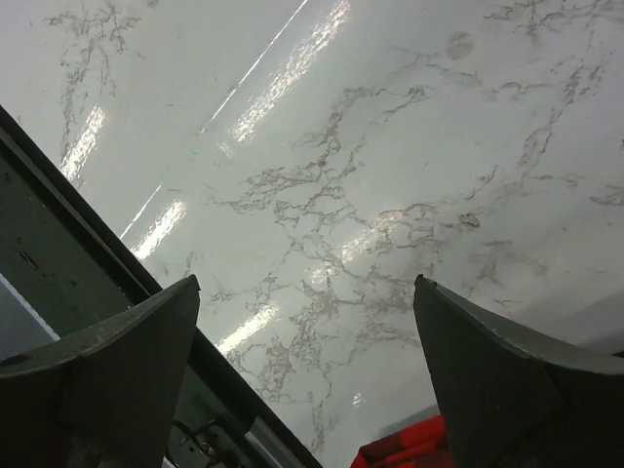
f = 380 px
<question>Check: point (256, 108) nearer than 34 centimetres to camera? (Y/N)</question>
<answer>Y</answer>
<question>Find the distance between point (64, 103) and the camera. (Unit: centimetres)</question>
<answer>Roughly 29.6 centimetres.</answer>
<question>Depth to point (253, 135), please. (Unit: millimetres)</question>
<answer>Depth: 253 millimetres.</answer>
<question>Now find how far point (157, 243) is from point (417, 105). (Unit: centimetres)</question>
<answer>It comes to 22.5 centimetres.</answer>
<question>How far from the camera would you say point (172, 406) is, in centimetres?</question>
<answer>Roughly 12.0 centimetres.</answer>
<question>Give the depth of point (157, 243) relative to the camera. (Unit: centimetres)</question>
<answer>It's 31.2 centimetres away.</answer>
